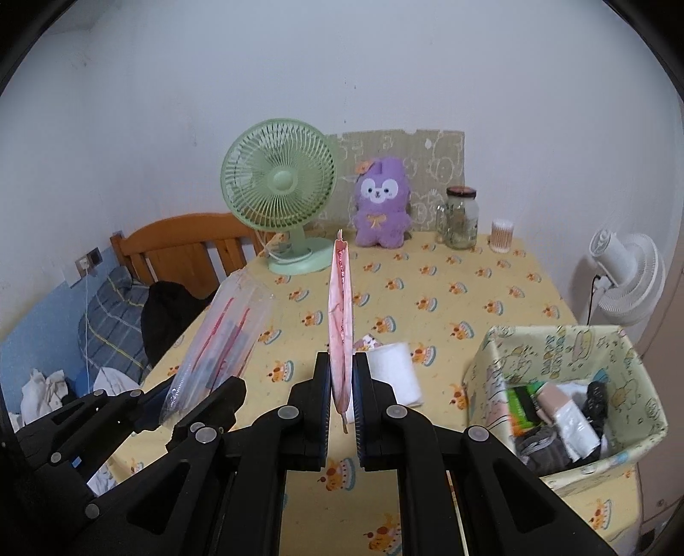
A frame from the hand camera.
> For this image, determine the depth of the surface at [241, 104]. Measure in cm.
57 cm.
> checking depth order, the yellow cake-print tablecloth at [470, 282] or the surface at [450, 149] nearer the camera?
The yellow cake-print tablecloth at [470, 282].
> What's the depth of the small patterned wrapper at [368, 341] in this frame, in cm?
34 cm.
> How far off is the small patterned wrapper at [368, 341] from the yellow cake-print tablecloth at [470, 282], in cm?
26 cm.
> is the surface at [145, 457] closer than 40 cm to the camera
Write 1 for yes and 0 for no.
1
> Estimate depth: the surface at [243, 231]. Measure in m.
0.78 m.
